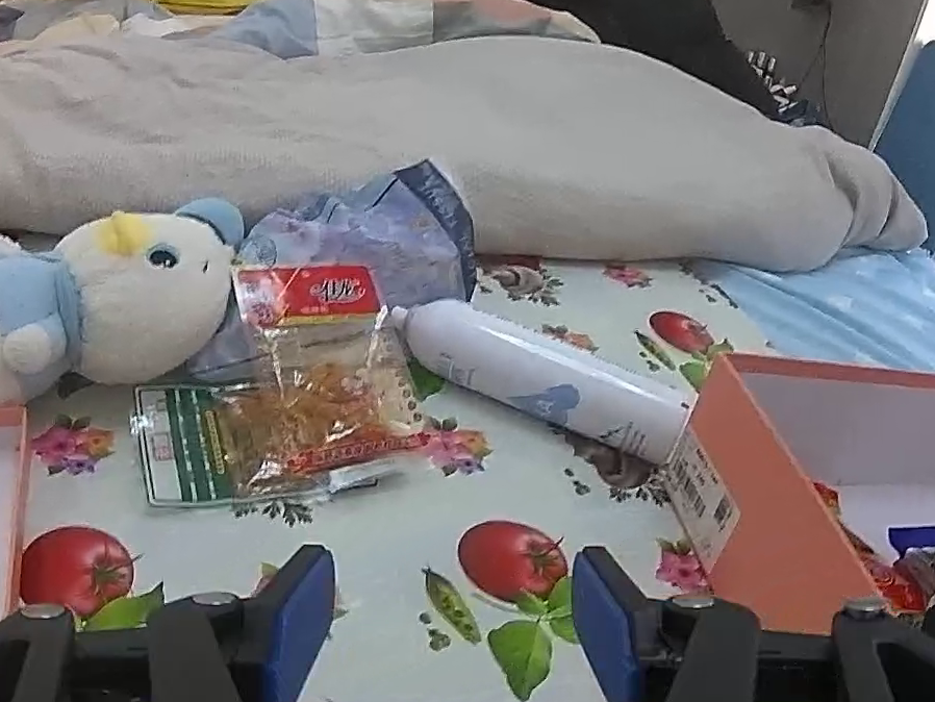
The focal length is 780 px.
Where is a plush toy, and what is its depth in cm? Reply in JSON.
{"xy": [129, 294], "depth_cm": 45.4}
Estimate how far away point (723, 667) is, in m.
0.083
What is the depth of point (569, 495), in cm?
52.7
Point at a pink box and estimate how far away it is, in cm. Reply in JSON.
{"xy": [904, 445], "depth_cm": 57.8}
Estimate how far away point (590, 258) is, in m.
0.809
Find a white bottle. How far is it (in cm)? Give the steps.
Location: (476, 351)
Opposite edges: (520, 410), (549, 338)
Apparent size = √((549 - 520)² + (410 - 338)²) = 78 px
Physical size ≈ 5.6 cm
Depth = focal length · physical size / apparent size = 780 · 5.6 / 78 = 56.0 cm
